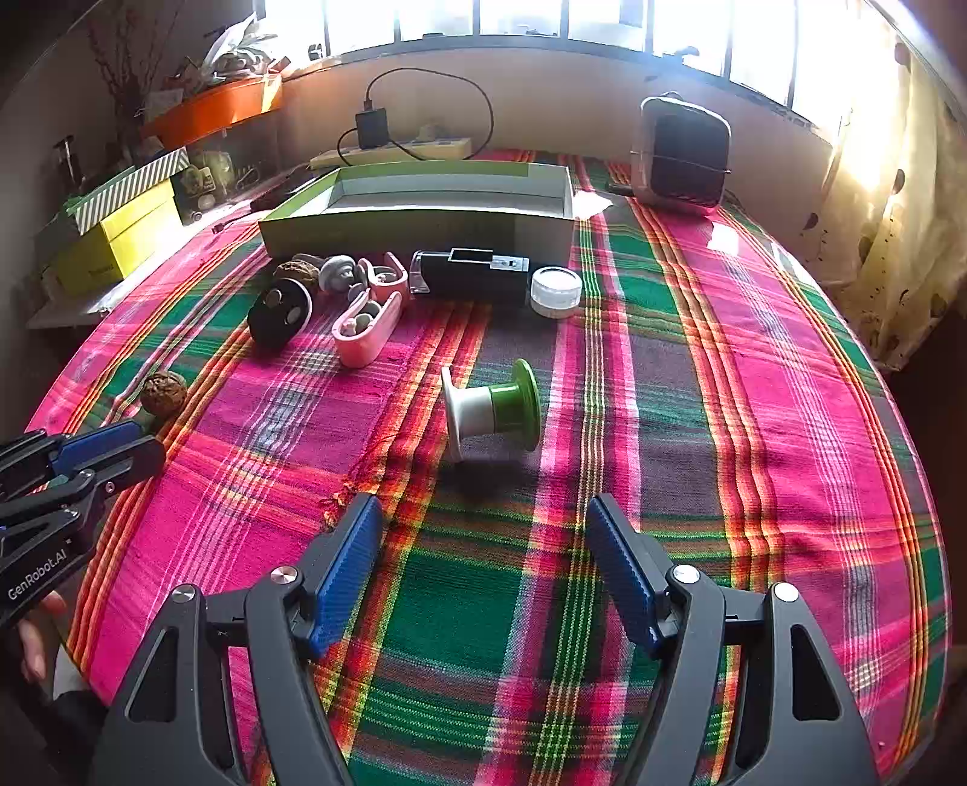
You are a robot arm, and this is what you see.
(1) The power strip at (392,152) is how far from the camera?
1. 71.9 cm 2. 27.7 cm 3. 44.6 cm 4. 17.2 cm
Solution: 3
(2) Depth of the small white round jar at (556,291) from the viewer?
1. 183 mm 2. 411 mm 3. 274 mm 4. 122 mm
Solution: 1
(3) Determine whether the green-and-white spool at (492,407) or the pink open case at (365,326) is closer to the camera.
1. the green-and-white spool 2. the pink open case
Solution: 1
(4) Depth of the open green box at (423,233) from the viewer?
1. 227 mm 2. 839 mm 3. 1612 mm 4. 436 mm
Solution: 1
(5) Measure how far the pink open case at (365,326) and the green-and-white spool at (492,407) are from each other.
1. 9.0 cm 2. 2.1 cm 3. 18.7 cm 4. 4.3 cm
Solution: 1
